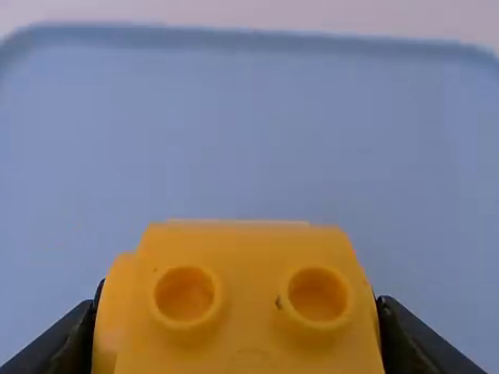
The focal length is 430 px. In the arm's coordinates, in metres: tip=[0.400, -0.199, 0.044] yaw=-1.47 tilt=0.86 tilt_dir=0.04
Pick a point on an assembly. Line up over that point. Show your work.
Assembly: pixel (248, 326)
Where the gripper would land: (239, 323)
Gap right in the picture ≈ 0.000 m
Gap up in the picture ≈ -0.003 m
Picture right, in the arm's axes = (cos(yaw), sin(yaw)) = (cos(-1.47), sin(-1.47)) = (0.101, -0.995)
Picture up, in the arm's axes = (-sin(yaw), cos(yaw)) = (0.995, 0.101)
Move = gap right × picture right + gap up × picture up = 0.000 × (0.101, -0.995) + (-0.003) × (0.995, 0.101) = (-0.003, 0.000) m
Target = tip + move = (0.400, -0.199) + (-0.003, 0.000) = (0.397, -0.199) m
Distance to move = √((-0.003)² + 0.000²) = 0.003 m
Lined up already (within 0.02 m)? 0.003 < 0.02, so yes
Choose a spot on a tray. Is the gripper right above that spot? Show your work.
Tray: pixel (246, 131)
Where the gripper would land: (239, 323)
Gap right in the picture ≈ 0.010 m
Gap up in the picture ≈ 0.090 m
Picture right, in the arm's axes = (cos(yaw), sin(yaw)) = (cos(-1.47), sin(-1.47)) = (0.101, -0.995)
Picture up, in the arm's axes = (-sin(yaw), cos(yaw)) = (0.995, 0.101)
Move = gap right × picture right + gap up × picture up = 0.010 × (0.101, -0.995) + 0.090 × (0.995, 0.101) = (0.091, -0.001) m
Target = tip + move = (0.400, -0.199) + (0.091, -0.001) = (0.491, -0.200) m
Distance to move = √(0.091² + (-0.001)²) = 0.091 m
Lined up (within 0.02 m)? 0.091 ≥ 0.02, so no
